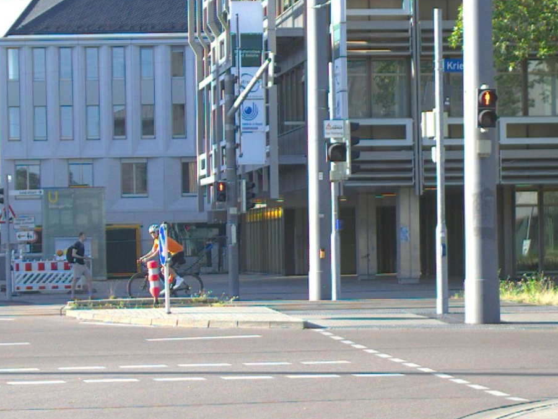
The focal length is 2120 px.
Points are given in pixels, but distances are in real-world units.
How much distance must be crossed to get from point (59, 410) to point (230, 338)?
9.20m

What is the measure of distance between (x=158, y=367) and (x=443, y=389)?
4.15 meters

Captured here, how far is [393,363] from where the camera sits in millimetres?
23038

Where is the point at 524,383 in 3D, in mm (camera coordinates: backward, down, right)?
(-20431, 1657, 2360)

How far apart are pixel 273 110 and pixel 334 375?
45.7m

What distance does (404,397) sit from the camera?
18963 mm

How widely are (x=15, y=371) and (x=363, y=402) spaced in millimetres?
5182

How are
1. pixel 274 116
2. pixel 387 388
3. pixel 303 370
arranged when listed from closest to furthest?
1. pixel 387 388
2. pixel 303 370
3. pixel 274 116

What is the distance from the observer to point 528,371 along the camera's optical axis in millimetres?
22019

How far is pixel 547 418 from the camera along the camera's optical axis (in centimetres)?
1681

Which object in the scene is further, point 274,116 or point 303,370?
point 274,116

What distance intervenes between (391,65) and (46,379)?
153 ft

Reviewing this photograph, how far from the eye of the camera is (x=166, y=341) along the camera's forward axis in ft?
87.1

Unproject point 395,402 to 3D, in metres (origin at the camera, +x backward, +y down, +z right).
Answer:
(-18.49, 1.67, 1.02)

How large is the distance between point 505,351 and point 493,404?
6.27 meters

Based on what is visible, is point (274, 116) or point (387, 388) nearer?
point (387, 388)

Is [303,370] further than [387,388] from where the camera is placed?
Yes

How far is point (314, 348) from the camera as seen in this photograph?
2517cm

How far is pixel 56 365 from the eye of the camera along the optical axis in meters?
23.0

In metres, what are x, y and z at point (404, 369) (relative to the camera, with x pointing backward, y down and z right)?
(-22.33, 1.67, 1.32)

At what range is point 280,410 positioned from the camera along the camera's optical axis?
1766 cm

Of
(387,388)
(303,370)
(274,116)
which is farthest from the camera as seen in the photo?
(274,116)

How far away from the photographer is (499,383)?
67.3ft
